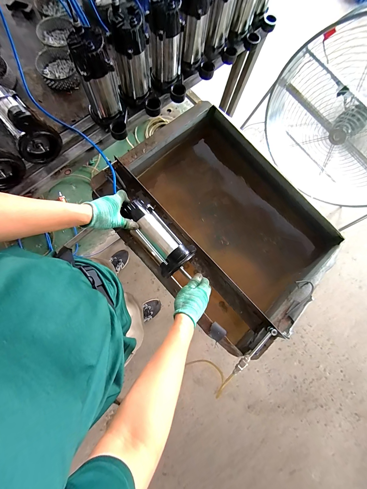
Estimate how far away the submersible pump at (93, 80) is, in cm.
60.5
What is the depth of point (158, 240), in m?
0.514
